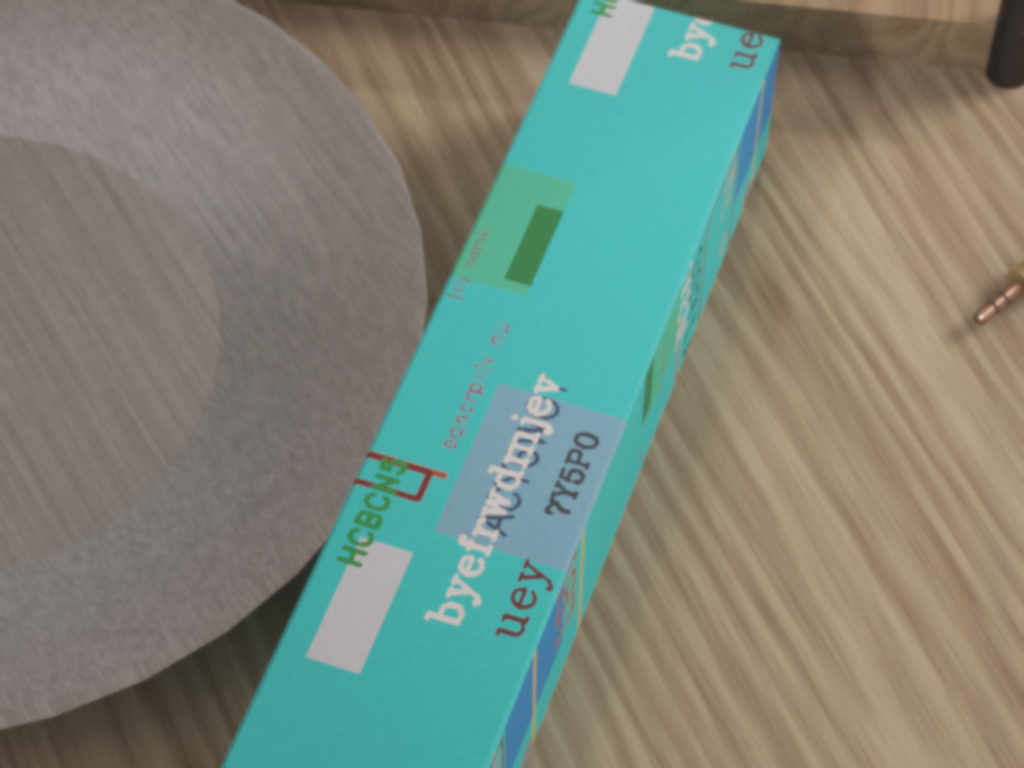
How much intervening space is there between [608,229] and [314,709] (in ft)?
0.408

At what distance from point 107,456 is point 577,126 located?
4.76 inches

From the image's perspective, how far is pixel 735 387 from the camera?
552 millimetres

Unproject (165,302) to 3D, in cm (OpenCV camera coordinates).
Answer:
(-7.5, -1.8, 56.0)

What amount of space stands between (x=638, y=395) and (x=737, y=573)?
0.046 meters

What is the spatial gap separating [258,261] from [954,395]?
153 millimetres

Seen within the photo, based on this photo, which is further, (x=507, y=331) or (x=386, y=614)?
(x=507, y=331)

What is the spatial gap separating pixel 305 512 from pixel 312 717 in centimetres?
6.0

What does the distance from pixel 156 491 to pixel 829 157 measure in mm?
174

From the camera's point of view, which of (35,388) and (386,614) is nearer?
(386,614)

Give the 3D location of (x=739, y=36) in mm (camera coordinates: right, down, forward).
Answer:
(50, -76, 561)

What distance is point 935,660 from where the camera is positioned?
514mm

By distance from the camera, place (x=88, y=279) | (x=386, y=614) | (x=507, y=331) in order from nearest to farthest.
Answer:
(x=386, y=614), (x=507, y=331), (x=88, y=279)

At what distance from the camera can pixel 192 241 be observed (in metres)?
0.570

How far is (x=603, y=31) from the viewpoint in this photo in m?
0.562

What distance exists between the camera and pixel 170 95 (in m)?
0.585

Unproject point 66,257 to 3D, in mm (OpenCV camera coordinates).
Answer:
(-98, -28, 567)

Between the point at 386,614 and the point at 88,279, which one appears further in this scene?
the point at 88,279

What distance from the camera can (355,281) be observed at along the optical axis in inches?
21.62

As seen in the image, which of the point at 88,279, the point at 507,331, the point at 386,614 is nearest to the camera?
the point at 386,614

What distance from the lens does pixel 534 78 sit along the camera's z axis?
0.604m

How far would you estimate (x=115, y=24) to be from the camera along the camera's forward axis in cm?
59.3

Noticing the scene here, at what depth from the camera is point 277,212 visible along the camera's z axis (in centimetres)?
56.6
